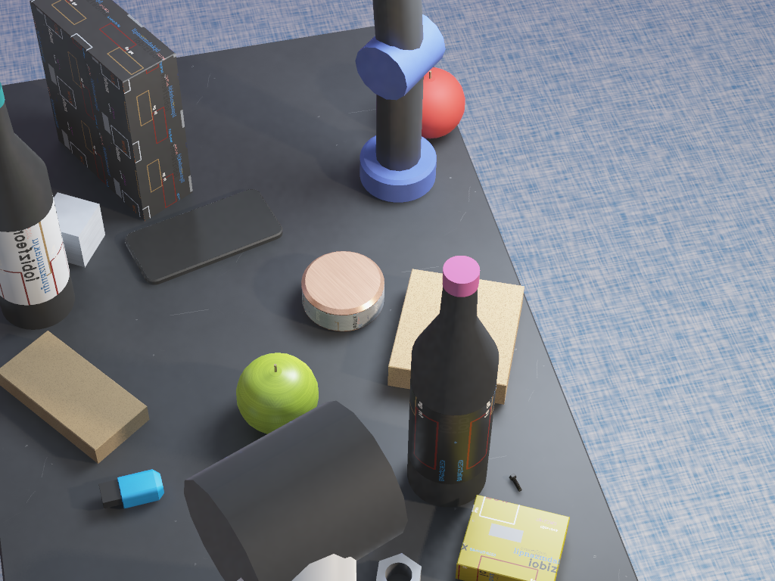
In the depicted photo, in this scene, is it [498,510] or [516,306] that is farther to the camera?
[516,306]

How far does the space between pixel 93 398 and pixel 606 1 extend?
6.330 ft

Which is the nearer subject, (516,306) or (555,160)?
(516,306)

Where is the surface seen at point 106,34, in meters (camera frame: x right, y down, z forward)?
(-0.284, -0.259, 1.607)

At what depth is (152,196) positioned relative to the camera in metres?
1.702

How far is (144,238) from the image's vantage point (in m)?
1.693

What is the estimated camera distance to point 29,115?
182.2 centimetres

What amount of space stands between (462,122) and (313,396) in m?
1.525

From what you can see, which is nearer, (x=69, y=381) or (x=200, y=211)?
(x=69, y=381)

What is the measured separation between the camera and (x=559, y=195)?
2.851 meters

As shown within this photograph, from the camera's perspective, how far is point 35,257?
1.544 metres

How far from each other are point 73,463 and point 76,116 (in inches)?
15.86

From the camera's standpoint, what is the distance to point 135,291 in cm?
165.7

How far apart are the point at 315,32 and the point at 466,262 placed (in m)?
1.906

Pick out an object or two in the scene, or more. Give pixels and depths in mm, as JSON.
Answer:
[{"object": "box", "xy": [511, 543], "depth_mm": 1439}, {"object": "bottle", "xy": [452, 394], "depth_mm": 1355}]

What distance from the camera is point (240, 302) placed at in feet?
5.413

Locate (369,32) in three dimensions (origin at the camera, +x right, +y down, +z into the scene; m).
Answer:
(-0.021, -0.312, 1.919)

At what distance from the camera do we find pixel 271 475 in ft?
3.050
